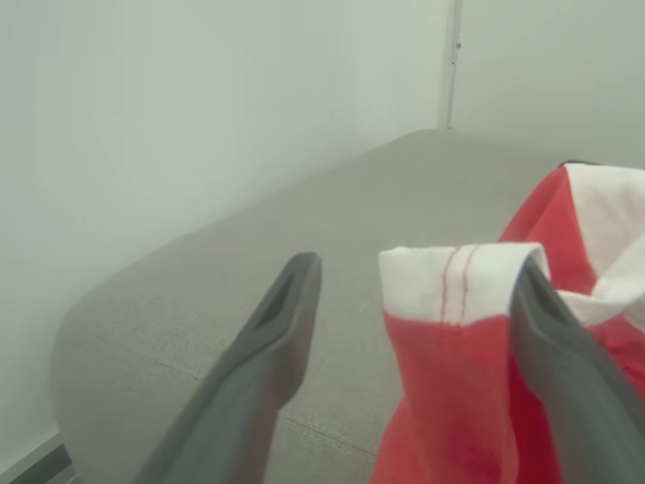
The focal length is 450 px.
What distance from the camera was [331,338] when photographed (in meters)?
0.44

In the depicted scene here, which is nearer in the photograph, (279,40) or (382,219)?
(382,219)

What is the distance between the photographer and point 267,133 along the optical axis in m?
0.96

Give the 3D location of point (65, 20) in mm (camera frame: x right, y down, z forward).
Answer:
(-310, -270, 601)

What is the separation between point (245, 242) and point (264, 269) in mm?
87

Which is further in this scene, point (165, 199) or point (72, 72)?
point (165, 199)

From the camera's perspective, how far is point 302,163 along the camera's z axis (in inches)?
42.11

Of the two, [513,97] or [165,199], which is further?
[513,97]

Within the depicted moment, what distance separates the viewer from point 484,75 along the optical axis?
1.20m

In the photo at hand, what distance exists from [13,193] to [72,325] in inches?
8.05

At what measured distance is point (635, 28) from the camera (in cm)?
100.9

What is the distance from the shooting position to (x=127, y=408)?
472 mm

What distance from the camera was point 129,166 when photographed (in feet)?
2.43

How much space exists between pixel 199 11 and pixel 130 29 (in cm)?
12.2

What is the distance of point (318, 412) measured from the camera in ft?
1.25

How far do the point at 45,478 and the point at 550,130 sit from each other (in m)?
1.34

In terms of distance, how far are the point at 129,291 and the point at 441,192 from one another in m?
0.48

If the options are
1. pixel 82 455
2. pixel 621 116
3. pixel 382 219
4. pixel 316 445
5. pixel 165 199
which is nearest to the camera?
pixel 316 445

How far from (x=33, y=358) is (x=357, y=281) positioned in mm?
494

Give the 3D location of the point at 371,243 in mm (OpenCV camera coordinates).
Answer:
(65, 2, 596)

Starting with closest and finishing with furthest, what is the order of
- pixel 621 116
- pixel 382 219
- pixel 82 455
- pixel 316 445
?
pixel 316 445 → pixel 82 455 → pixel 382 219 → pixel 621 116

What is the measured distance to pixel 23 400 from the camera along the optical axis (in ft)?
2.35

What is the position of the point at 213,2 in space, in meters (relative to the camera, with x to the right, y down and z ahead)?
(-0.172, -0.383, 0.750)
